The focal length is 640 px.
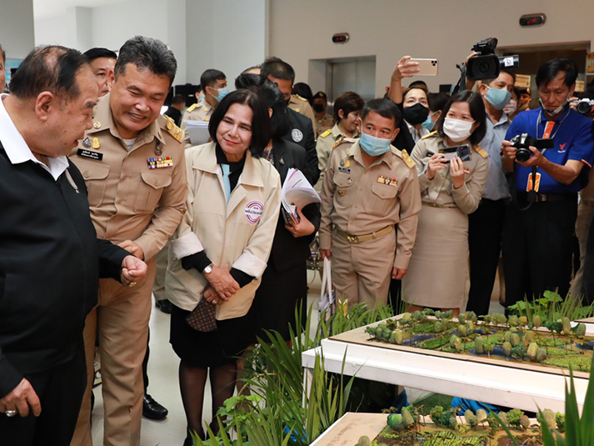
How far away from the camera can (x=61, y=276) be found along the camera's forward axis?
4.98ft

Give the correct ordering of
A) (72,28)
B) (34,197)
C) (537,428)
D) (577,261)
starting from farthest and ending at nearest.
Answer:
(72,28) > (577,261) > (34,197) > (537,428)

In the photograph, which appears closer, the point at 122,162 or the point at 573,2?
the point at 122,162

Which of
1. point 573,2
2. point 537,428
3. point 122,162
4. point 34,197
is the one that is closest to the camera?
point 537,428

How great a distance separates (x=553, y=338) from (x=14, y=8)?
29.8 ft

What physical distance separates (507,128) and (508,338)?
7.61 feet

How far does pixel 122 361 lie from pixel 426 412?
1.21 metres

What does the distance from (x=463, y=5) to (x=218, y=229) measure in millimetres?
6675

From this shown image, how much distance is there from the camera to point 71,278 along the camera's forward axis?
1547mm

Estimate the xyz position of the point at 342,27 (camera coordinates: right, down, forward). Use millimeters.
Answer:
(682, -2913, 9472)

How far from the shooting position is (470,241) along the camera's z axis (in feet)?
12.0

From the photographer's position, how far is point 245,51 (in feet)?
38.0

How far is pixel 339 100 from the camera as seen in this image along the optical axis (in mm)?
5053

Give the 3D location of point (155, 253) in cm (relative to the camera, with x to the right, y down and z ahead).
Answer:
(-49, 10, 221)

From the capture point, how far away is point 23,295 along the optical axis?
1.47m

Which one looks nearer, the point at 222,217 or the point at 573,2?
the point at 222,217

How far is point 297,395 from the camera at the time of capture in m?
1.86

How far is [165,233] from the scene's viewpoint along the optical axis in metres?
2.22

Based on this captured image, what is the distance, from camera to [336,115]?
17.1 feet

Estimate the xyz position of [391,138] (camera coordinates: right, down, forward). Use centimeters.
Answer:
(45, -40, 306)

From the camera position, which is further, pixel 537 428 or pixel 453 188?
pixel 453 188

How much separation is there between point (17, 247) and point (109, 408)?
0.98 metres

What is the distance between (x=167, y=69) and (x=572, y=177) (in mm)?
2059
